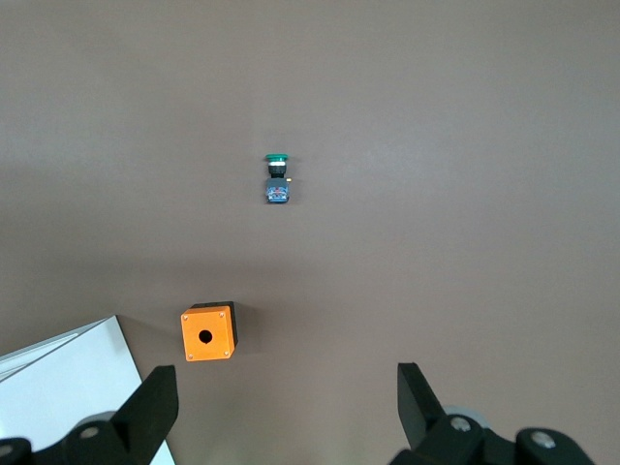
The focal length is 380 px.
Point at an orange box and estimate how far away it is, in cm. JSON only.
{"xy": [207, 325], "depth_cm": 59.8}
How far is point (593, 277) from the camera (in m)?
0.637
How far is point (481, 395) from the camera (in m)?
0.660
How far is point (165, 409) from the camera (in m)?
0.138
